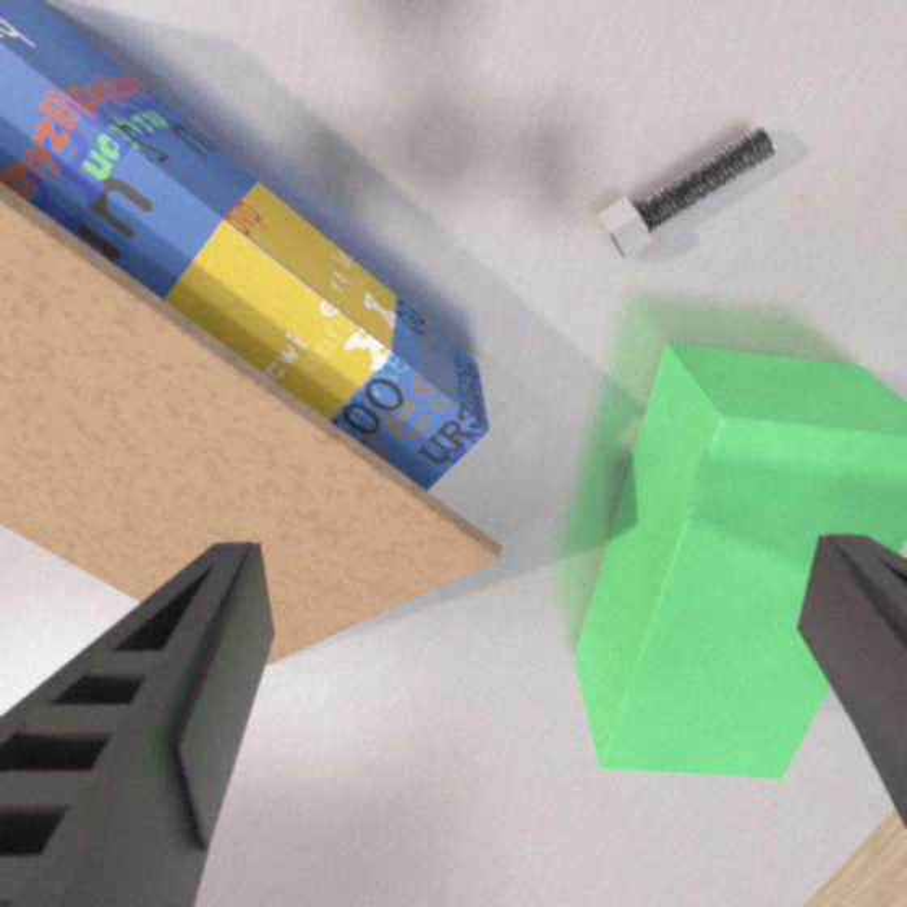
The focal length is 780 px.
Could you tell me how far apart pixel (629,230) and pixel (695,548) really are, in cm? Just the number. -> 8
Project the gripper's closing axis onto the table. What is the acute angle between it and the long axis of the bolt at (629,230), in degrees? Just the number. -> 32
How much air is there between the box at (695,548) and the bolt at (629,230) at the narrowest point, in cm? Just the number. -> 3
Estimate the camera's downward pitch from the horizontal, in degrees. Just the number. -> 60
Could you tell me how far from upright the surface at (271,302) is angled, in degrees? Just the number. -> 90
